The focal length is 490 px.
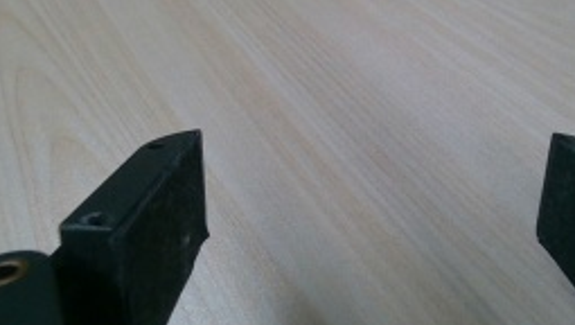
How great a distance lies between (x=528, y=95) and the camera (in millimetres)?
144

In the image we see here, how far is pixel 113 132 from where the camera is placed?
6.62 inches

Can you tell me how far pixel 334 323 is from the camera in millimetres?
125

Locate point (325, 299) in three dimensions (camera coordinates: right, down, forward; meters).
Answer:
(0.010, 0.035, 0.129)

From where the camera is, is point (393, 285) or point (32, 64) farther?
point (32, 64)

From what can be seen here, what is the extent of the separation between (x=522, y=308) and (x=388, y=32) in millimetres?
97

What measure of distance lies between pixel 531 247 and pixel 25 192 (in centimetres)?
15.1

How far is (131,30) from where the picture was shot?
0.191 metres

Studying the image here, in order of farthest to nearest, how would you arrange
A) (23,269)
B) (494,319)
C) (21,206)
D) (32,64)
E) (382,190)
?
(32,64) → (21,206) → (382,190) → (494,319) → (23,269)

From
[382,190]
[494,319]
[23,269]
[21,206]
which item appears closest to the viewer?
[23,269]

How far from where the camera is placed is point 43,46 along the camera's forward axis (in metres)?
0.195

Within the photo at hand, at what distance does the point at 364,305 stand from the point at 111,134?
3.91 inches

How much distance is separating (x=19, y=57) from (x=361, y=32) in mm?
132

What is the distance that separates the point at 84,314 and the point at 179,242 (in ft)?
0.067

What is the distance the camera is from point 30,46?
19.7 centimetres

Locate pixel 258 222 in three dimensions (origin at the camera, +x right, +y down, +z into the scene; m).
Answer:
(-0.008, 0.017, 0.142)

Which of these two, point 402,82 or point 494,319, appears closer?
point 494,319

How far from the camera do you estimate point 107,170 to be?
0.161 m

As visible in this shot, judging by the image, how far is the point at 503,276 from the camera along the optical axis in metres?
0.122

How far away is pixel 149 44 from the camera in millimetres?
185

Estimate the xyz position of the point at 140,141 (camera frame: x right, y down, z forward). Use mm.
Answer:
(-47, -7, 164)

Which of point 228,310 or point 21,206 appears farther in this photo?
point 21,206

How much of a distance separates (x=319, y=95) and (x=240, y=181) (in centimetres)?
3.8
